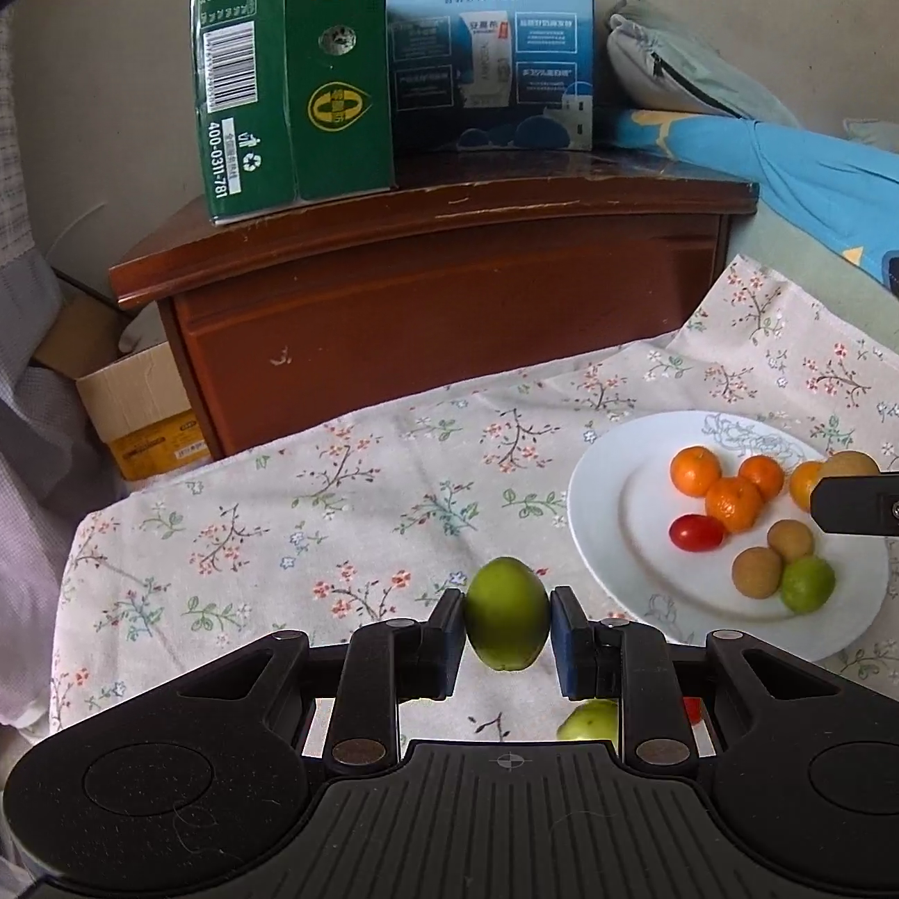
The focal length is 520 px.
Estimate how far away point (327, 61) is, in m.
0.21
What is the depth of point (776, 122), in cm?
39.3
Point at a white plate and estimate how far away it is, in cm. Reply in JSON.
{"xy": [607, 523], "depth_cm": 28.6}
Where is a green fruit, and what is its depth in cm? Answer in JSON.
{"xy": [507, 614], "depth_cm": 14.0}
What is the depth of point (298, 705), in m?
0.08
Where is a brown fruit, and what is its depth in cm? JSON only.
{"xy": [847, 464], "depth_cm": 15.4}
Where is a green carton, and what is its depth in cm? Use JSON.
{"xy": [289, 100], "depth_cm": 21.3}
